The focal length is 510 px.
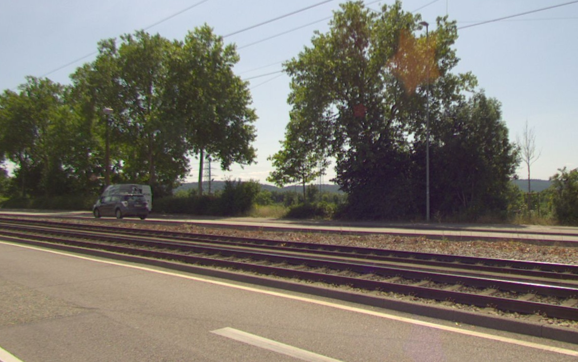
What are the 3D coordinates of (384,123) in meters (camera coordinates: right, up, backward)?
(7.31, 4.26, -38.19)

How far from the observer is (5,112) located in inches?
2848

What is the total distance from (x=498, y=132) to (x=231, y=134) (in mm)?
26722

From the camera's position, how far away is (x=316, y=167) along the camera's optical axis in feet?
122

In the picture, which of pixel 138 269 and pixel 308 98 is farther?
pixel 308 98

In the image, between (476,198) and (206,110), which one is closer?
(476,198)

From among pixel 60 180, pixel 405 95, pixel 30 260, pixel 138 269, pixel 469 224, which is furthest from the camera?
pixel 60 180

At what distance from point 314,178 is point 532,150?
17.0m

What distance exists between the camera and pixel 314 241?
17.8 metres

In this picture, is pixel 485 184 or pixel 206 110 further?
pixel 206 110

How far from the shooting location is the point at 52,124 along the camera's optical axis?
6513 cm

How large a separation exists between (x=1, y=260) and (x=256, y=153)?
36108mm

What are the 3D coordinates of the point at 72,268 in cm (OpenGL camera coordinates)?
(-450, -179, -1154)

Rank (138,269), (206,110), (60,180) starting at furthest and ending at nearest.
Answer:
1. (60,180)
2. (206,110)
3. (138,269)

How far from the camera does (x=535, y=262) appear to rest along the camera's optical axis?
38.5 feet

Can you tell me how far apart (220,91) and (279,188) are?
39.7 ft

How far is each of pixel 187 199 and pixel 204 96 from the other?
946 cm

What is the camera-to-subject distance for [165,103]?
4593 centimetres

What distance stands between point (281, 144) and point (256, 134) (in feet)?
28.8

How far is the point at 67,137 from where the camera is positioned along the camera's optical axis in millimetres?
62462

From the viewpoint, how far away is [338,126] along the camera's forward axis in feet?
108

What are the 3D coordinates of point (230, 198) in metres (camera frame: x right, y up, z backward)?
(-4.78, -1.43, -43.86)

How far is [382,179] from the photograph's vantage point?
3260 cm
